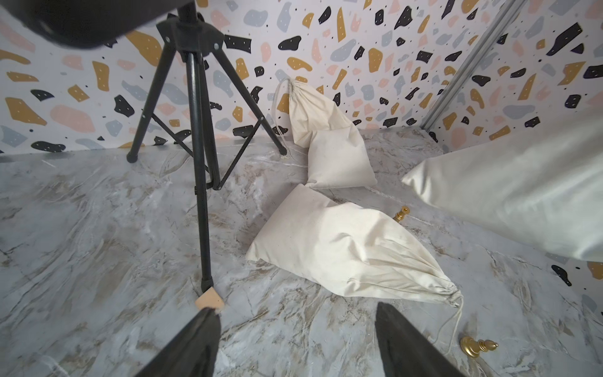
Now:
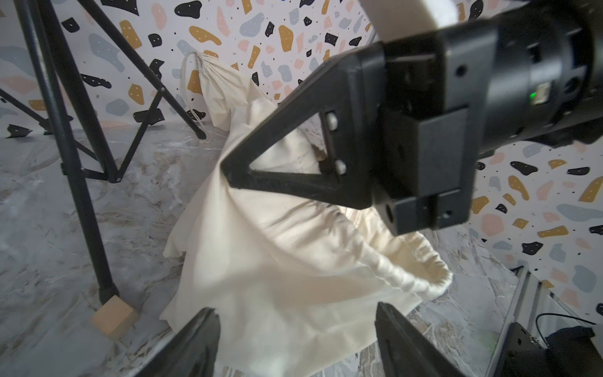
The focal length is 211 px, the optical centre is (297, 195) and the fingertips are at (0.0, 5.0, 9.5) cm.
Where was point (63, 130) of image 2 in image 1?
[199, 153]
